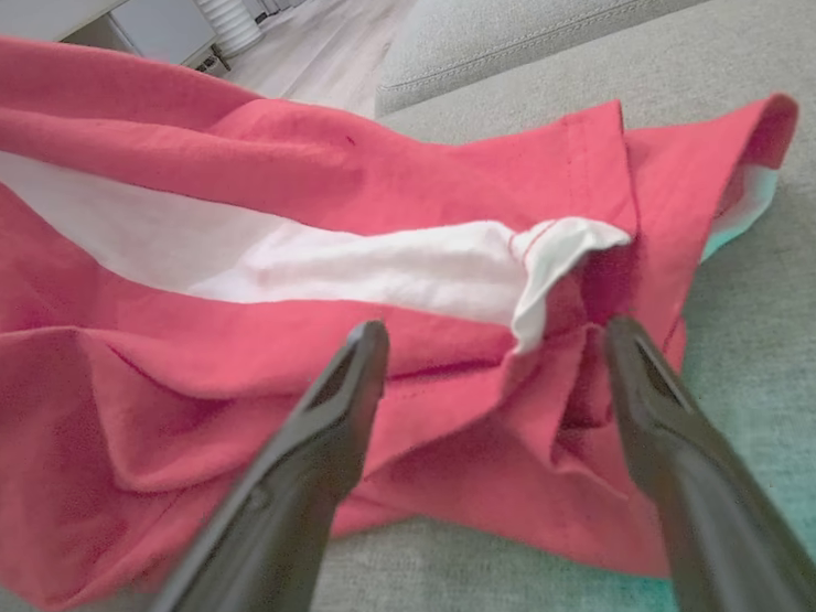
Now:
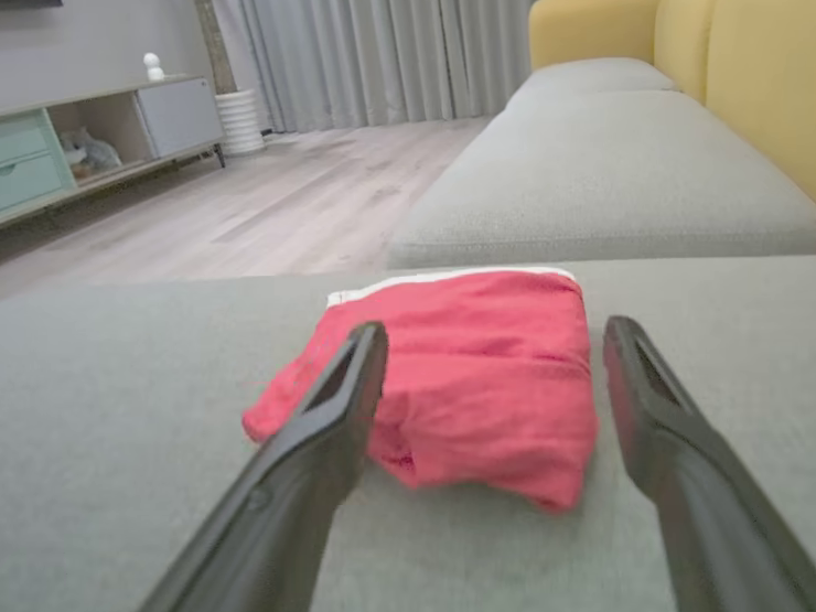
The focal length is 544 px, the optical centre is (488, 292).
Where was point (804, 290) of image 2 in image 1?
out of view
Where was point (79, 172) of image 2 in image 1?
hidden
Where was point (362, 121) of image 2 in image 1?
out of view
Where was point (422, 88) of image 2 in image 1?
out of view
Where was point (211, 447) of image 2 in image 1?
hidden
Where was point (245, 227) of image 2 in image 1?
hidden
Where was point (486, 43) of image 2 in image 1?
out of view
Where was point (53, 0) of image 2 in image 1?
out of view
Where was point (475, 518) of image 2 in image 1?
[474, 555]
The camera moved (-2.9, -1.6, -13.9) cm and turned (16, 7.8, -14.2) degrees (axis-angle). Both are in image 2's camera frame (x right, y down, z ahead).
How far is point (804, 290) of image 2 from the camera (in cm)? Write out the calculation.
Match in image 1: out of view, so can't triangulate
Depth by eye ≈ 38.7 cm
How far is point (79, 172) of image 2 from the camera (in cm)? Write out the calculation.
Match in image 1: hidden, so can't triangulate
Depth by eye ≈ 230.8 cm
